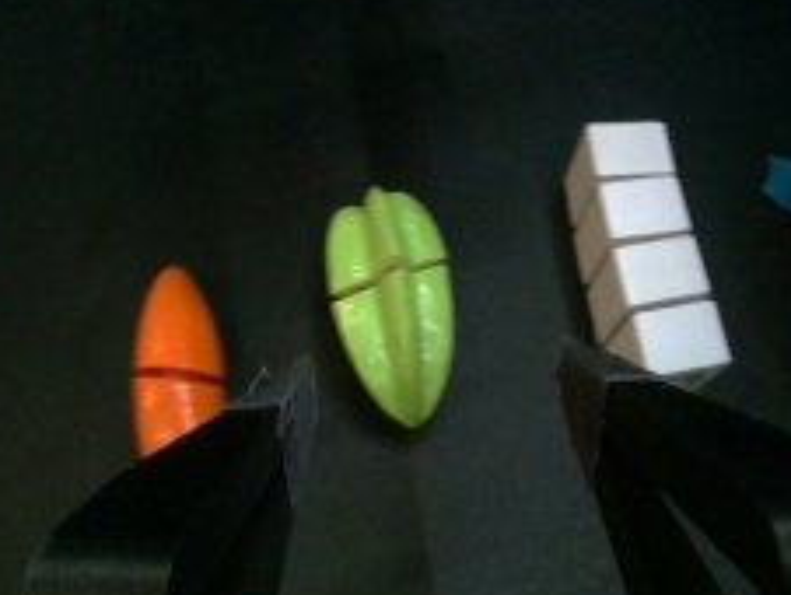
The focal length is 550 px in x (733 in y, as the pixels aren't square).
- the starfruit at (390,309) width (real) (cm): 4.8
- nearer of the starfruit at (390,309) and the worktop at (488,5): starfruit
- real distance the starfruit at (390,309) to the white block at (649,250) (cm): 10.9
